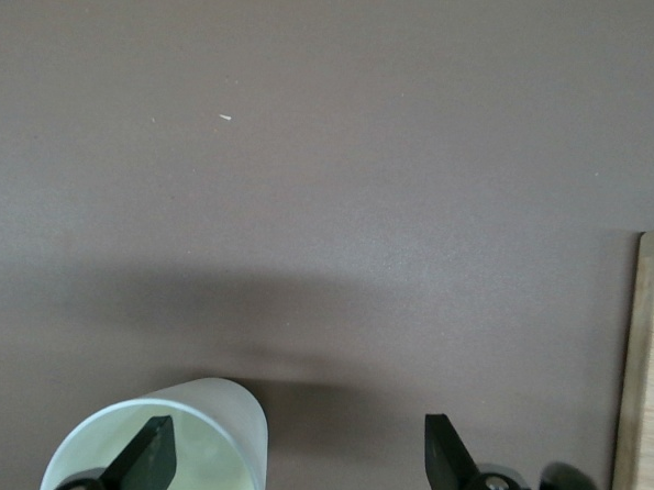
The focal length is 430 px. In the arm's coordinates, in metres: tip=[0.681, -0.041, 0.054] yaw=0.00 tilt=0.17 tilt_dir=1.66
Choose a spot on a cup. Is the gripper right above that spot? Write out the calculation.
Cup: pixel (218, 488)
Going straight down, the gripper lands at: (306, 386)
Gap right in the picture ≈ -0.046 m
Gap up in the picture ≈ -0.051 m
Picture right, in the arm's axes = (cos(yaw), sin(yaw)) = (cos(0.00), sin(0.00)) = (1.000, 0.000)
Picture up, in the arm's axes = (-sin(yaw), cos(yaw)) = (0.000, 1.000)
Move = gap right × picture right + gap up × picture up = -0.046 × (1.000, 0.000) + (-0.051) × (0.000, 1.000) = (-0.046, -0.051) m
Target = tip + move = (0.681, -0.041) + (-0.046, -0.051) = (0.635, -0.092) m
Distance to move = √((-0.046)² + (-0.051)²) = 0.069 m
Lined up (within 0.02 m)? 0.069 ≥ 0.02, so no
